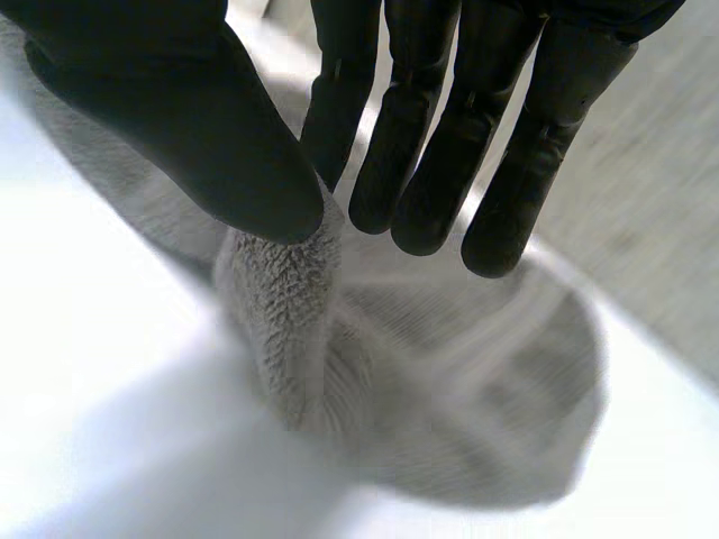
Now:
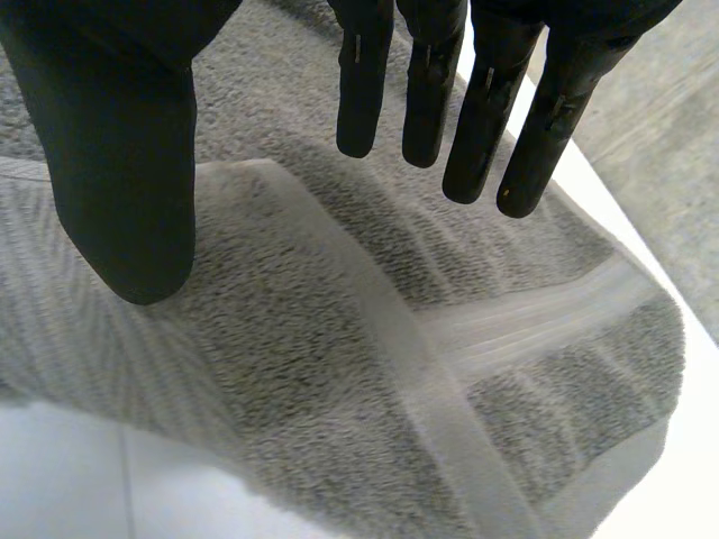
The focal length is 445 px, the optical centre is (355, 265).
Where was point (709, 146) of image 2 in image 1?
hidden
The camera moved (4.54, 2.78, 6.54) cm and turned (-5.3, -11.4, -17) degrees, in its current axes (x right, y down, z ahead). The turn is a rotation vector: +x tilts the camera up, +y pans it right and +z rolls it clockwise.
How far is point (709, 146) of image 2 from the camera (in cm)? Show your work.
Same point in image 1: hidden, so can't triangulate
Depth ≈ 45.8 cm
